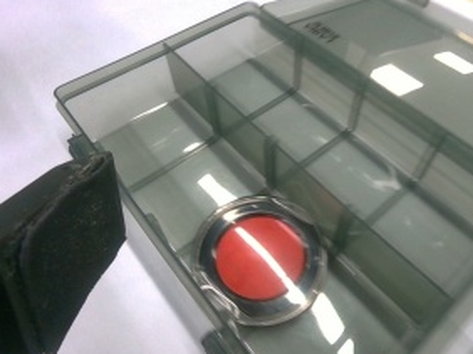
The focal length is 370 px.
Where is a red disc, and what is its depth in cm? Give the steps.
Position in the image: (260, 254)
Edges: (215, 258), (304, 258)
Apparent size = 304 - 215 = 89 px
True size ~ 4.2 cm
Distance from the camera = focal length * true size / apparent size = 370 * 4.2 / 89 = 17.5 cm
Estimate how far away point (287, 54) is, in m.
0.231
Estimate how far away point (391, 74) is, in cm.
25.3
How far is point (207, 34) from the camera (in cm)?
21.9
